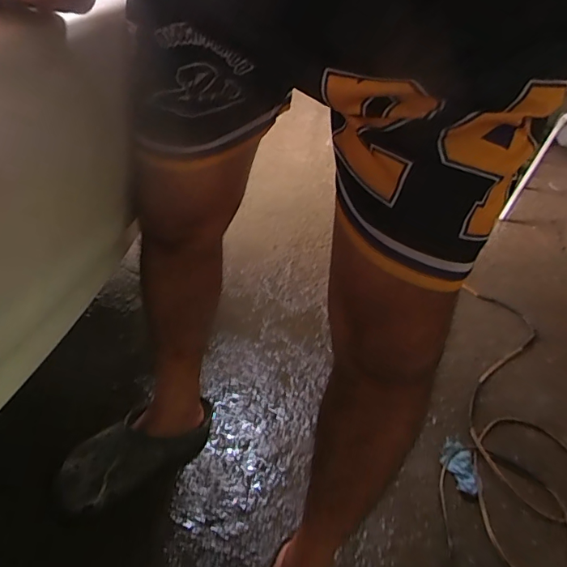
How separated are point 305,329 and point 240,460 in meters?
0.383

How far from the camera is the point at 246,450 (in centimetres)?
80.7

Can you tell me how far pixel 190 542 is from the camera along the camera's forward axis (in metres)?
0.680

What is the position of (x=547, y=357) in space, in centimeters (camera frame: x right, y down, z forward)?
(66.6, 18.7, 116.6)

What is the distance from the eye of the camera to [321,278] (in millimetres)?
1245

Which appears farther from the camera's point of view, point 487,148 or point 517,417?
point 517,417

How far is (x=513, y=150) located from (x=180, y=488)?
0.673m

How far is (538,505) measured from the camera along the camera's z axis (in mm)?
803

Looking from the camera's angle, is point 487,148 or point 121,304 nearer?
point 487,148

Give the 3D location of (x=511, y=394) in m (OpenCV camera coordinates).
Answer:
(0.548, 0.268, 1.109)

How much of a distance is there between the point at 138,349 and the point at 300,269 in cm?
51.1

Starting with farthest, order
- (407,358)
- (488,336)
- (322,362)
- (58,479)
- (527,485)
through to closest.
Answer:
(488,336) > (322,362) > (527,485) > (58,479) > (407,358)

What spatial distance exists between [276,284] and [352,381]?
0.758 metres

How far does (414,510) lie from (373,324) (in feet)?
1.649

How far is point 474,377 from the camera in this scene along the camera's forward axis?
1049 mm

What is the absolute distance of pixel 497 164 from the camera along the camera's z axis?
0.346 metres

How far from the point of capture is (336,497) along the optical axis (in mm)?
498

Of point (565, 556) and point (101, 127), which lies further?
point (565, 556)

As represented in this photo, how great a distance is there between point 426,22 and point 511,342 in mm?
1030

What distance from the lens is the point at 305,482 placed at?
77.3cm

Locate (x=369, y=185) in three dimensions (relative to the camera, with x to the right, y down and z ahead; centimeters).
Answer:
(7.1, -8.1, 38.2)

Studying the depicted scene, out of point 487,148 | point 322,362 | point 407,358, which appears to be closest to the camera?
point 487,148

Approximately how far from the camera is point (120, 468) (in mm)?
695
